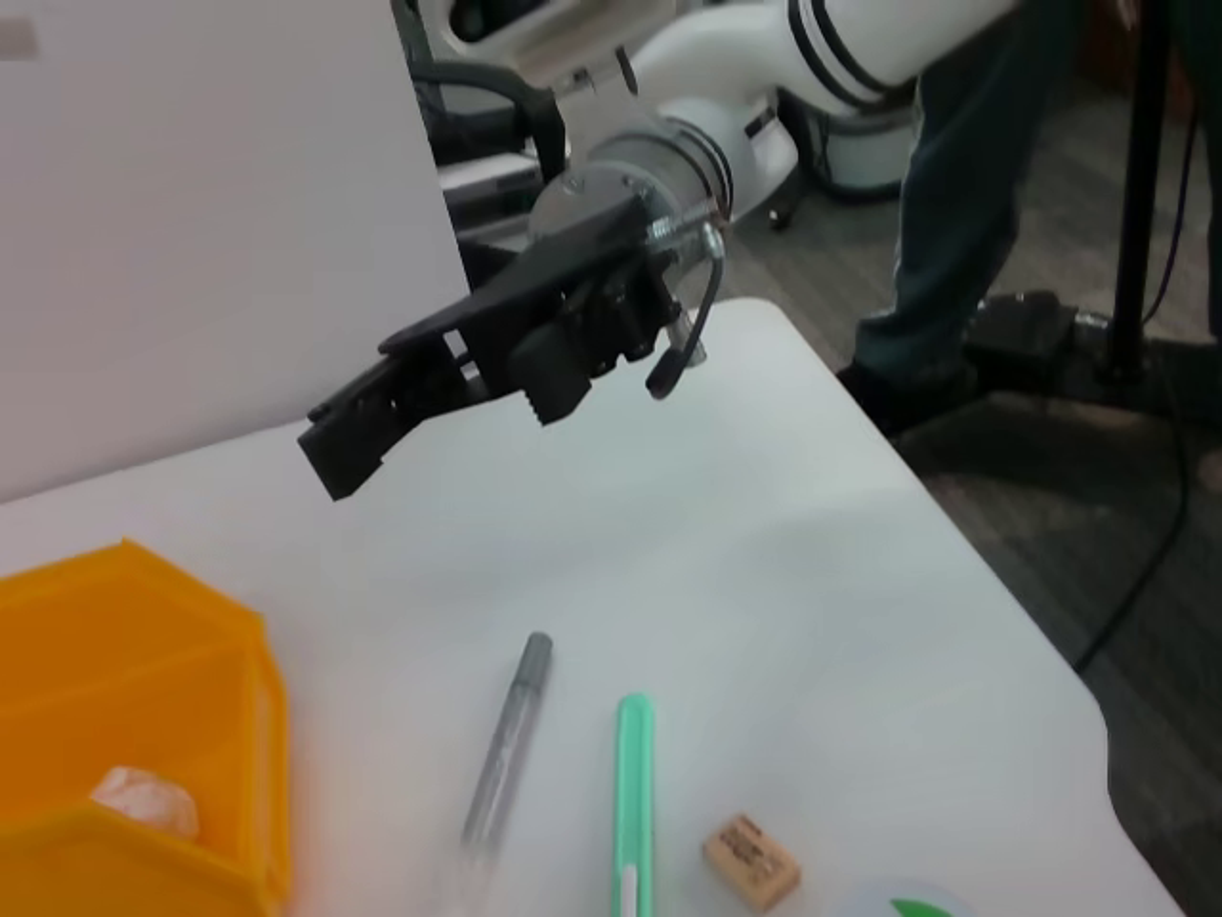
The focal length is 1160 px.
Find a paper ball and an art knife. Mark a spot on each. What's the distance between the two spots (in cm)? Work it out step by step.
Paper ball: pixel (146, 801), depth ≈ 48.2 cm
Art knife: pixel (501, 746), depth ≈ 50.6 cm
Difference across the image ≈ 14.4 cm
Depth difference = 50.6 - 48.2 = 2.4 cm
Total distance = √(difference across the image² + depth difference²) = √(14.4² + 2.4²) = 14.6 cm
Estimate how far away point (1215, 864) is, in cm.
125.4
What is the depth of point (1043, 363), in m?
1.781
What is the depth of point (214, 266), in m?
0.730
